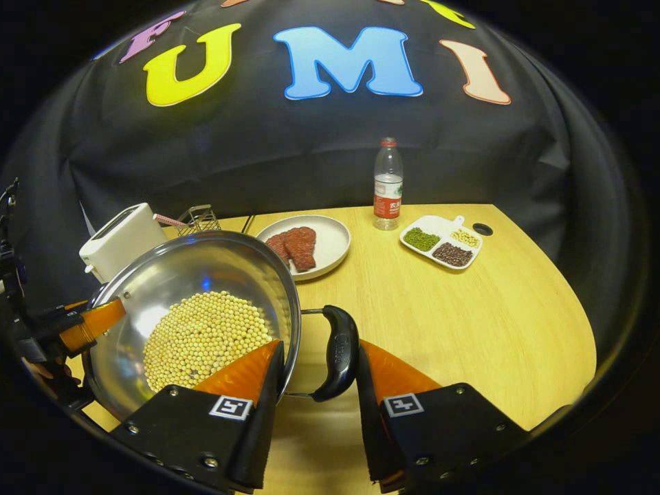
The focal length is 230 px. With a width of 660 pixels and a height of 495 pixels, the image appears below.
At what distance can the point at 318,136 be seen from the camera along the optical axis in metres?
0.473

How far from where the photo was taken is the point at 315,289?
0.364m

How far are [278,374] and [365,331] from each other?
0.207m

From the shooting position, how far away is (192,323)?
0.195 m

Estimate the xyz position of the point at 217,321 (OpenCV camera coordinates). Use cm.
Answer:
(-11.6, 8.8, 19.7)

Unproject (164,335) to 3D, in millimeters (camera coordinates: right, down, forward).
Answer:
(-187, 114, 180)

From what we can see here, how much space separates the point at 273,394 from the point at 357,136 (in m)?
0.557

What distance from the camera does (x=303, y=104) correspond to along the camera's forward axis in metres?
0.415

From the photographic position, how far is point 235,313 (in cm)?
20.4

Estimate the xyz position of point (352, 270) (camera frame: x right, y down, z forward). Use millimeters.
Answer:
(41, 47, 396)

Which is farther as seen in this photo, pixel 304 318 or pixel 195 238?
pixel 304 318

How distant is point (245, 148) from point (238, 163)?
52mm

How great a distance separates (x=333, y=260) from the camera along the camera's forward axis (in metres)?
0.411

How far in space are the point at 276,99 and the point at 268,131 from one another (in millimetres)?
100

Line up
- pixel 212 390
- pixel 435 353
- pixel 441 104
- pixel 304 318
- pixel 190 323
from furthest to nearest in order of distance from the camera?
1. pixel 441 104
2. pixel 304 318
3. pixel 435 353
4. pixel 190 323
5. pixel 212 390

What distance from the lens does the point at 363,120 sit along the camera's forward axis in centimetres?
44.3

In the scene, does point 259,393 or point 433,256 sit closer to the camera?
point 259,393

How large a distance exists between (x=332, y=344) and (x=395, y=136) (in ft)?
1.746

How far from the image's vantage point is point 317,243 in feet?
1.533

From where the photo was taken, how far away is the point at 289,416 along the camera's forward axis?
7.07 inches

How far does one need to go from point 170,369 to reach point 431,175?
673 millimetres

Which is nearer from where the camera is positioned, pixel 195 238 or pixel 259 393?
pixel 259 393

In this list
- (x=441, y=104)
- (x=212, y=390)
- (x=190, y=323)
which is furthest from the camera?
(x=441, y=104)
